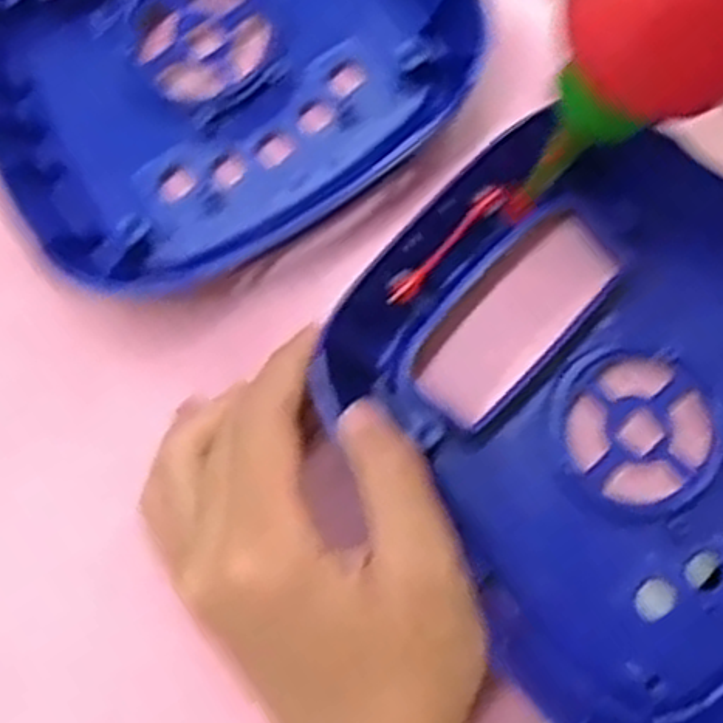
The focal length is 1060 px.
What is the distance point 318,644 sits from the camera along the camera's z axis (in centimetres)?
28.3

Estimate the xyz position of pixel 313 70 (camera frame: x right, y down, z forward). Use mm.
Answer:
(-17, -105, 373)

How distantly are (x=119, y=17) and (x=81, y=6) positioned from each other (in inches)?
0.56

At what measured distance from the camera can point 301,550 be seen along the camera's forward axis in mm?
282

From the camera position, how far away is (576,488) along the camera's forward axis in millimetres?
346

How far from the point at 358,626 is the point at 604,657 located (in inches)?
3.78

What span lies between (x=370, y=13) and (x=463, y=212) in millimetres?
92

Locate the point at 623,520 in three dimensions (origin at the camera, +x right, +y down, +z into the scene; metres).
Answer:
(0.084, 0.051, 0.343)

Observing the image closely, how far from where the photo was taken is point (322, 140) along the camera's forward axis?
0.368 meters

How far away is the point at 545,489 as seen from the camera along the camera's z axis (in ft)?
1.139

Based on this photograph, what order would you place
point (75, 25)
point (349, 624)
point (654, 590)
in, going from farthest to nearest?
point (75, 25) → point (654, 590) → point (349, 624)

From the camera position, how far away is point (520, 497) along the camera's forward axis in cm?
34.8

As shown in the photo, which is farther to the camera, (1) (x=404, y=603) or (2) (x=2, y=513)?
(2) (x=2, y=513)

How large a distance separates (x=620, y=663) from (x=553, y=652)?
20mm

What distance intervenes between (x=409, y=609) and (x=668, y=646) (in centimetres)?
10.0

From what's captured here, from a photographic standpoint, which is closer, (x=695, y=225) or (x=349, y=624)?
(x=349, y=624)

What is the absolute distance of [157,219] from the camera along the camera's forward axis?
1.204ft

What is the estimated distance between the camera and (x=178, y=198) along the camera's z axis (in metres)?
0.369

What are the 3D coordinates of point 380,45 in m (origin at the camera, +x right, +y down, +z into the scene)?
(0.007, -0.114, 0.374)

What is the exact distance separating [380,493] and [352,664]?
4.5cm

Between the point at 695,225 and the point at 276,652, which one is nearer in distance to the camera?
the point at 276,652

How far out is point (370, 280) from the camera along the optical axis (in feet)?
1.092

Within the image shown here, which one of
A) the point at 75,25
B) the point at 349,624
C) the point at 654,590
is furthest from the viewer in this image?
the point at 75,25
